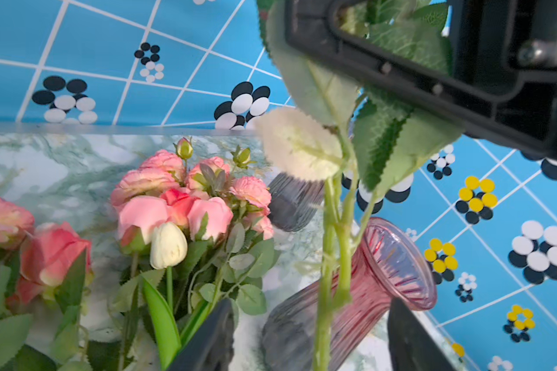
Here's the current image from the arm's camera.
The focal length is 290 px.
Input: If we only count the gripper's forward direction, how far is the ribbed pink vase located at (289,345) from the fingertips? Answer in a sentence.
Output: The ribbed pink vase located at (289,345) lies ahead of the gripper tips, along the gripper axis, by 14.5 cm.
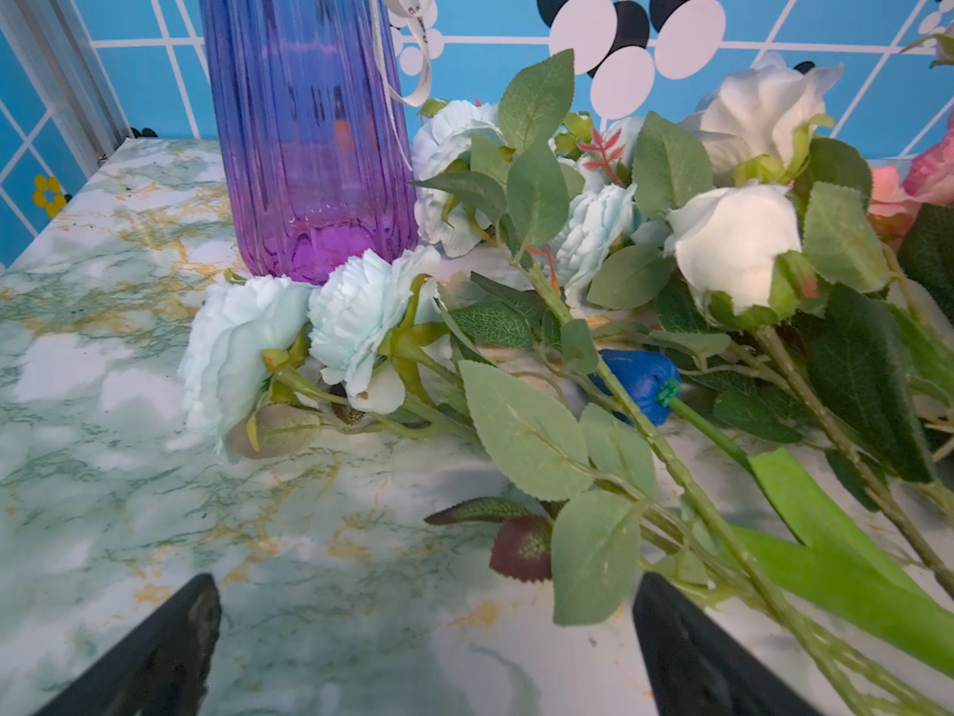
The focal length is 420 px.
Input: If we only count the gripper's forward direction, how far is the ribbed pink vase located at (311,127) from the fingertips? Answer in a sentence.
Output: The ribbed pink vase located at (311,127) lies ahead of the gripper tips, along the gripper axis, by 16.2 cm.
